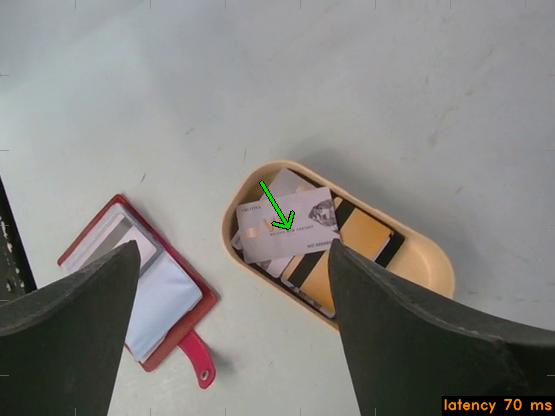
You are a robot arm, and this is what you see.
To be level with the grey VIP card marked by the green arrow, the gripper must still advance 0.113 m.
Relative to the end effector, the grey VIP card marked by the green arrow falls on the right.
